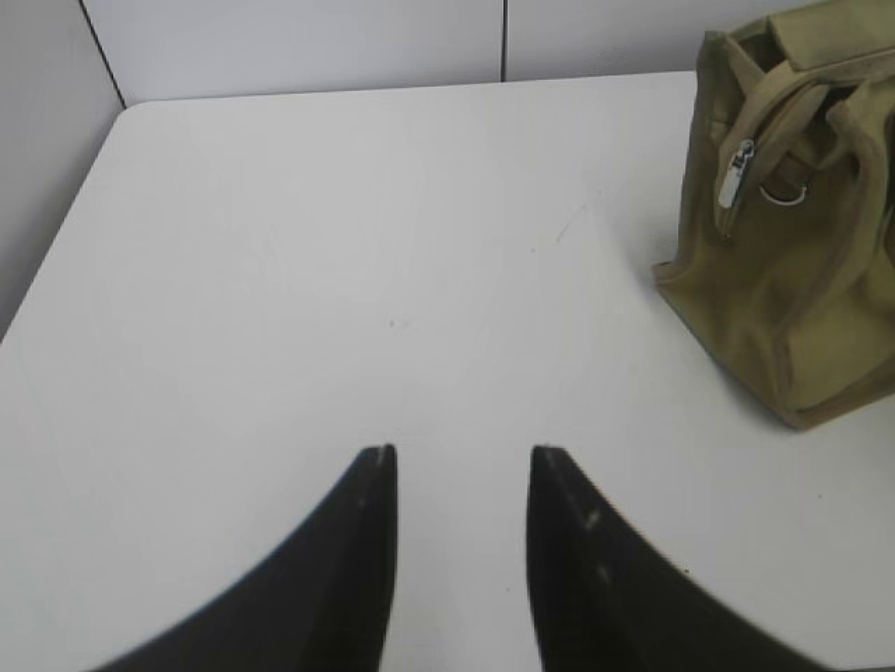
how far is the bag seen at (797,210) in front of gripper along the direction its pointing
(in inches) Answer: 10.4 inches
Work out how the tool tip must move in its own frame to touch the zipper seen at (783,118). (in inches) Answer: right by 6.3 inches, up by 1.7 inches, forward by 9.9 inches
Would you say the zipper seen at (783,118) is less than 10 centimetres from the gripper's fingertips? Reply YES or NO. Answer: NO
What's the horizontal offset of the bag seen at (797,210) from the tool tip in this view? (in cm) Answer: right by 18.0 centimetres
